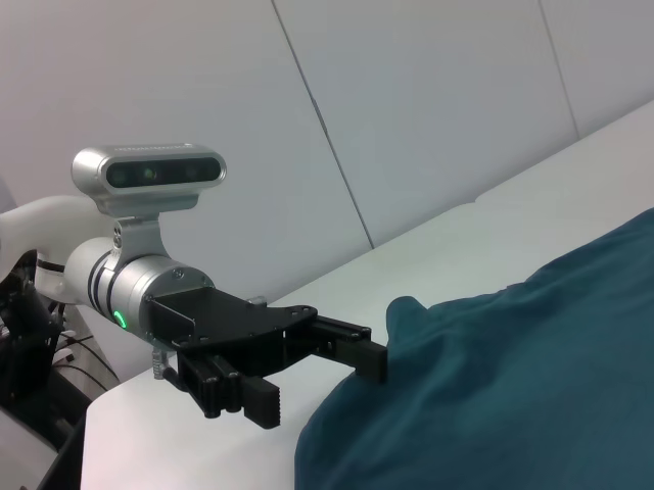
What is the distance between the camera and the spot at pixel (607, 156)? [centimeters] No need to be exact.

The distance between the lens and the spot at pixel (607, 156) is 86 cm.

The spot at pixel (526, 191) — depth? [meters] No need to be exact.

Relative to the camera, the spot at pixel (526, 191) sits at a depth of 0.86 m.

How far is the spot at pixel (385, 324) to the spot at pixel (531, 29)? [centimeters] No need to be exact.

A straight line from the spot at pixel (385, 324) to the spot at pixel (531, 29) would be 55 cm long.

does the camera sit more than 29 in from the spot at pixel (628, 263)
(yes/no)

No.

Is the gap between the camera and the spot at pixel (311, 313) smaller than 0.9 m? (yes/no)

Yes.

